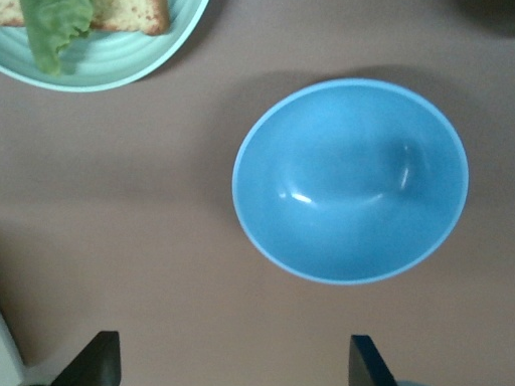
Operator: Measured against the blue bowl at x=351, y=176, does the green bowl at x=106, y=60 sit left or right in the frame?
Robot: Left
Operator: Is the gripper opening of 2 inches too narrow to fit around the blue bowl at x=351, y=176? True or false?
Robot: True
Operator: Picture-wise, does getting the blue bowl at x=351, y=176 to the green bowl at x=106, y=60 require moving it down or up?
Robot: Up
